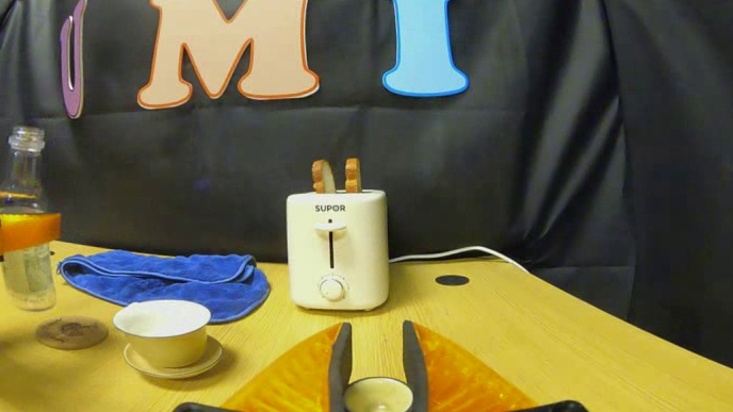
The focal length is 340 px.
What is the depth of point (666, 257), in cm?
45.9
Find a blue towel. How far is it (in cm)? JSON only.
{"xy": [216, 281], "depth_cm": 47.1}
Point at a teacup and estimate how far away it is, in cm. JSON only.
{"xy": [160, 324], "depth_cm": 24.0}
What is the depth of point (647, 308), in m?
0.481
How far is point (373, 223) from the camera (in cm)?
42.8
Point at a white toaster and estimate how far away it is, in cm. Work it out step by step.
Position in the image: (335, 220)
Opposite edges: (288, 252), (387, 249)
Span in pixels = sqrt((387 - 288)^2 + (252 - 249)^2) = 99 px
True span: about 13.2 cm
Distance from the camera = focal length * true span / span in pixels = 340 * 13.2 / 99 = 45.3 cm
